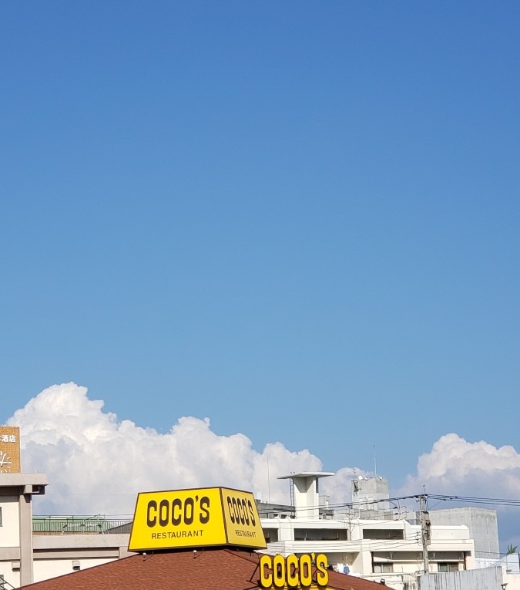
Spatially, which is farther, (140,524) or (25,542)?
(25,542)

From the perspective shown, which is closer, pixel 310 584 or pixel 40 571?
pixel 310 584

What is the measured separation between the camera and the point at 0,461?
79938 millimetres

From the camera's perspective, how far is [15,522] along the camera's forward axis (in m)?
77.4

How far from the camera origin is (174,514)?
55.2 metres

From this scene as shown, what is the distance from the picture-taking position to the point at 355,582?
2231 inches

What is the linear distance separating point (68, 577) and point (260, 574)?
12081 millimetres

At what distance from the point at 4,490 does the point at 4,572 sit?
6.01m

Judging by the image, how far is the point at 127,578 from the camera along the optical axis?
52.4m

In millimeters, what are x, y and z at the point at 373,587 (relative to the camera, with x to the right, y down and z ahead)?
(6219, 16035, 56875)

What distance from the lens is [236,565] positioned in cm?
5197

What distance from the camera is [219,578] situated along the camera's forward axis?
165ft

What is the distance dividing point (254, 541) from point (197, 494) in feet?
15.4

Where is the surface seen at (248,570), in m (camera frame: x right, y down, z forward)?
(-0.57, 13.58, 51.12)

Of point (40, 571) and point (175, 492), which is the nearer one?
point (175, 492)

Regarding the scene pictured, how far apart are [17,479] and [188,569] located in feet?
96.5

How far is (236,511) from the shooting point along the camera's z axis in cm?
5606

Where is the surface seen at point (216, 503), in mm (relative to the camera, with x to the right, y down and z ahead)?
(-2276, 10972, 54625)

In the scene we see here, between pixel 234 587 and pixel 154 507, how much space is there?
8.61m

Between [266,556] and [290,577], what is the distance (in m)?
1.48

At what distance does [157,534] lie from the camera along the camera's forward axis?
55062mm
